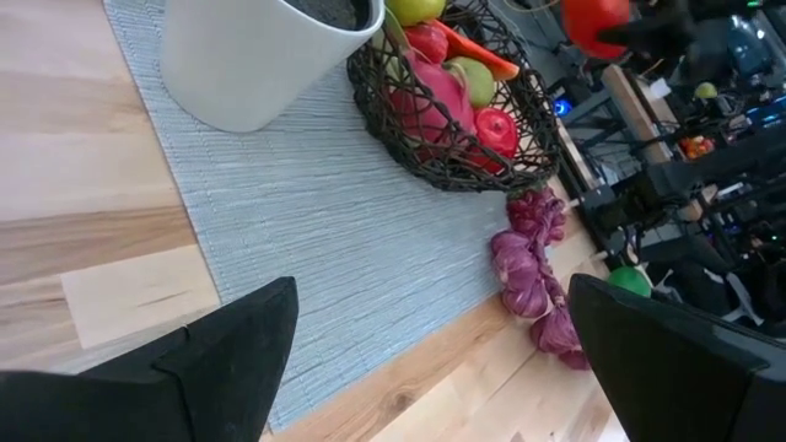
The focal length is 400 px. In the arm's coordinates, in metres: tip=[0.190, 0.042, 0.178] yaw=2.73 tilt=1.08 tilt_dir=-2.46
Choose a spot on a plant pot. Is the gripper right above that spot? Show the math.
Plant pot: pixel (247, 49)
Going straight down, the gripper lands at: (203, 384)
Gap right in the image ≈ -0.047 m, after correcting for the viewing angle (in raw pixels, the point is right of the landing spot)
Gap up in the image ≈ 0.172 m
Image right, in the arm's axes = (cos(yaw), sin(yaw)) = (cos(2.73), sin(2.73)) = (-0.916, 0.400)
Image up, in the arm's axes = (-sin(yaw), cos(yaw)) = (-0.400, -0.916)
Move = gap right × image right + gap up × image up = -0.047 × (-0.916, 0.400) + 0.172 × (-0.400, -0.916) = (-0.026, -0.176) m
Target = tip + move = (0.190, 0.042) + (-0.026, -0.176) = (0.164, -0.134) m
Distance to move = √((-0.026)² + (-0.176)²) = 0.178 m
Lined up (within 0.02 m)? 0.178 ≥ 0.02, so no
